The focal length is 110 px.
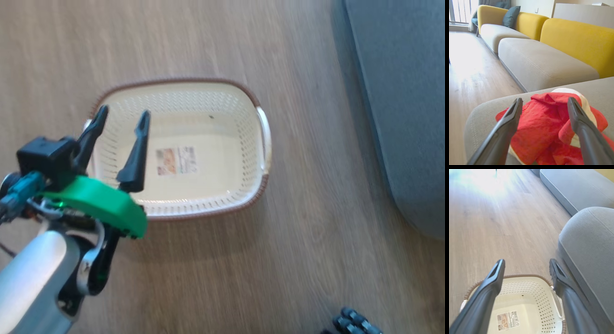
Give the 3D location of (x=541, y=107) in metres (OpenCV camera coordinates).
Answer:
(0.022, 0.051, 0.236)

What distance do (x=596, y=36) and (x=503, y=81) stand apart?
942 millimetres

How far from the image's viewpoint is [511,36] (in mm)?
1555

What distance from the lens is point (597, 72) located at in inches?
33.15

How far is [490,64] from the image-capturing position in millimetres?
1455

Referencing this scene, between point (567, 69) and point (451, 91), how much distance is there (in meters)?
0.904

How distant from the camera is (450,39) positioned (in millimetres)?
2171

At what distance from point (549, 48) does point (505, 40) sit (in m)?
0.506

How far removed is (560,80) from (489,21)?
2.304 meters

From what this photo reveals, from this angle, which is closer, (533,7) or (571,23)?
(571,23)

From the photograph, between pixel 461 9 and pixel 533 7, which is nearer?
pixel 533 7

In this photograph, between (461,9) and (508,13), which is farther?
(461,9)

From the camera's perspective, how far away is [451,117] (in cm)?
74.0

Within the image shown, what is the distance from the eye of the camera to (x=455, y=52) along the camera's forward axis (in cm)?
165.0

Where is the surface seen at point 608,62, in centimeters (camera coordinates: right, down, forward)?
(61.6, -15.7, 84.2)

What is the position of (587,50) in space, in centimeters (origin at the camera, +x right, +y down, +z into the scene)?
(50.6, -29.5, 98.0)

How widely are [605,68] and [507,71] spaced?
99.6 cm

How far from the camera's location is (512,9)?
2.180 meters

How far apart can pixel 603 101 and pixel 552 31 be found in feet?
3.852

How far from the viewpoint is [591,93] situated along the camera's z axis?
508 mm

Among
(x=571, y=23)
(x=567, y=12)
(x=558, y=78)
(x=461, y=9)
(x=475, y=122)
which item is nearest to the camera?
(x=475, y=122)

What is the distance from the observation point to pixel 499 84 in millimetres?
1106

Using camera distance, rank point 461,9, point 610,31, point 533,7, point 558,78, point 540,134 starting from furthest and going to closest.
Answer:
point 461,9 > point 533,7 > point 610,31 > point 558,78 > point 540,134
